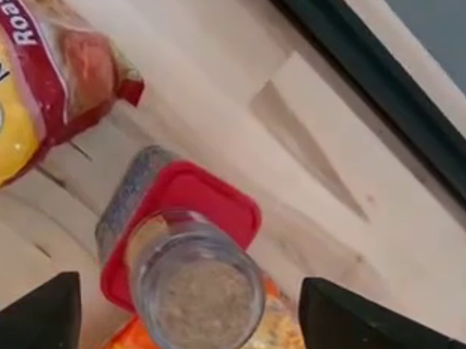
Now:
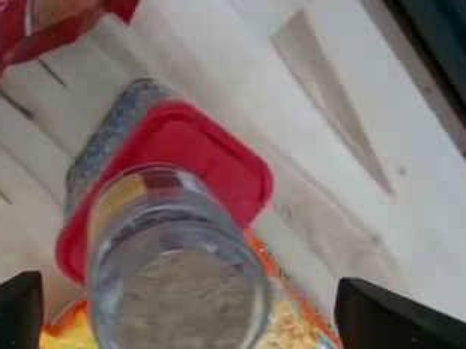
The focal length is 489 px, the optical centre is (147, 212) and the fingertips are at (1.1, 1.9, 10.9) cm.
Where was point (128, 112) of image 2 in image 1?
[142, 173]
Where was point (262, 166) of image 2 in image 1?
[251, 203]
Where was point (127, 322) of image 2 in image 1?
[167, 311]
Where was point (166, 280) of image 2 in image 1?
[192, 280]
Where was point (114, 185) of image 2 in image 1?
[143, 226]
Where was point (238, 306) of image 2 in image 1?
[242, 295]
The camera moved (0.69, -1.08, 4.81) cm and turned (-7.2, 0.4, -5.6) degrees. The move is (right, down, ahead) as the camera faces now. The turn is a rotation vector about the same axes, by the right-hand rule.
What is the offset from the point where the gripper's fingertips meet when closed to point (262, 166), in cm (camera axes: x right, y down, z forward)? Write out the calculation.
Same point in image 1: (251, 203)
Lens distortion: small
Without the rotation = (251, 203) rotated by (7.2, -0.4, 5.6) degrees = (252, 151)
Disparity in y = 151 - 166 = -15 px
Pixels from centre = 151 - 212 = -61 px
Depth = (focal length · move down - pixels from centre · move ahead) / disparity = (489 · (-1.08) - (-61) · 4.81) / (-15) = (-528.12 - (-293.41)) / (-15) = -234.71 / (-15) = 15.6 cm
Right of the camera = (x - centre x) · depth / focal length = (262 - 147) · 15.6 / 489 = 3.7 cm
Down from the camera = (y - centre y) · depth / focal length = (166 - 212) · 15.6 / 489 = -1.5 cm
Offset = (right, down, depth) - fingertips = (3.7, -1.5, 15.6) - (1.1, 1.9, 10.9) = (2.6, -3.4, 4.7) cm
Between the fingers? no
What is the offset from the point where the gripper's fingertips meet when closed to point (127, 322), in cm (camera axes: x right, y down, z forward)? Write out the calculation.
Same point in image 1: (167, 311)
Lens distortion: small
Without the rotation = (167, 311) rotated by (7.2, -0.4, 5.6) degrees = (157, 250)
Disparity in y = 250 - 322 = -72 px
Pixels from centre = 250 - 212 = 38 px
Depth = (focal length · move down - pixels from centre · move ahead) / disparity = (489 · (-1.08) - 38 · 4.81) / (-72) = (-528.12 - 182.78) / (-72) = -710.9 / (-72) = 9.9 cm
Right of the camera = (x - centre x) · depth / focal length = (127 - 147) · 9.9 / 489 = -0.4 cm
Down from the camera = (y - centre y) · depth / focal length = (322 - 212) · 9.9 / 489 = 2.2 cm
Offset = (right, down, depth) - fingertips = (-0.4, 2.2, 9.9) - (1.1, 1.9, 10.9) = (-1.5, 0.3, -1.0) cm
Between the fingers? yes
